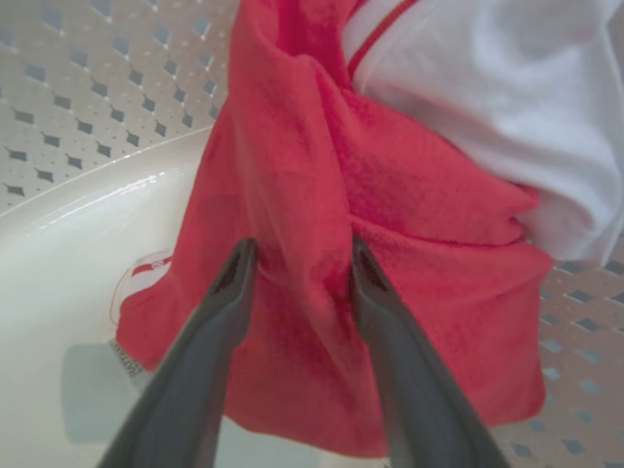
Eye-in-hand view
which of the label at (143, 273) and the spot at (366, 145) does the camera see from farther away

The label at (143, 273).

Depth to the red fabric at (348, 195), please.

100 millimeters.

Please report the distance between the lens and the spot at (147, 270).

158 millimeters.

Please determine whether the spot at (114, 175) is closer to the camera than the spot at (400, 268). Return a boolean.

False

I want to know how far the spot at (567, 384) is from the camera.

129 millimeters.

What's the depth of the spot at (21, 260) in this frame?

142 millimeters.

